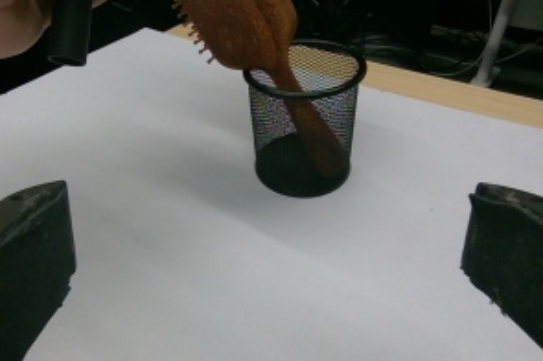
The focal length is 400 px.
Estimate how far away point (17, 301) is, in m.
0.066
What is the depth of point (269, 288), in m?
0.267
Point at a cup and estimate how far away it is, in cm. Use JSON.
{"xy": [300, 118], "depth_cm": 27.9}
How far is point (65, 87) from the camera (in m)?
0.519
